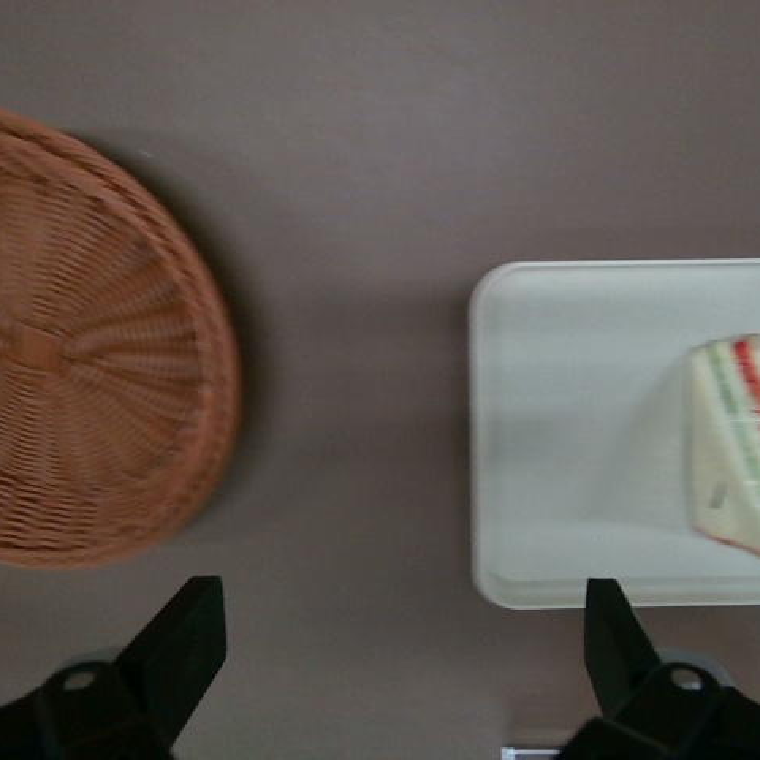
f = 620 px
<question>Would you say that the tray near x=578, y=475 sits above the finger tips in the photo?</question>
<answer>yes</answer>
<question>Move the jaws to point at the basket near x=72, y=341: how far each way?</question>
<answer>left by 24.4 centimeters, then up by 4.2 centimeters</answer>
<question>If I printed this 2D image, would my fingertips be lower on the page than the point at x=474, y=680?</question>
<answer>no</answer>
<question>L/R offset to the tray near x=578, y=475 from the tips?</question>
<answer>right by 10.4 centimeters</answer>
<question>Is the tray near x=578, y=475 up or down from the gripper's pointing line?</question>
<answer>down</answer>
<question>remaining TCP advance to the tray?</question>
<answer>approx. 28.1 centimeters</answer>
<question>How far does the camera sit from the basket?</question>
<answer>approx. 40.9 centimeters</answer>
